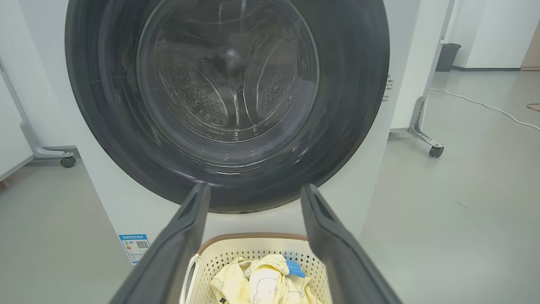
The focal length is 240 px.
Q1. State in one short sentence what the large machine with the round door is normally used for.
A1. It is normally used for washing clothes.

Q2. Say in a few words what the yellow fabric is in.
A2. A cream-coloured basket with holes.

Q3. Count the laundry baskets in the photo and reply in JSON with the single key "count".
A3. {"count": 1}

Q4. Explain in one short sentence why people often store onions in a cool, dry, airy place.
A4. Moisture and warmth make onions sprout or rot sooner.

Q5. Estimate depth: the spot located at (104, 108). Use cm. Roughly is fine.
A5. 36

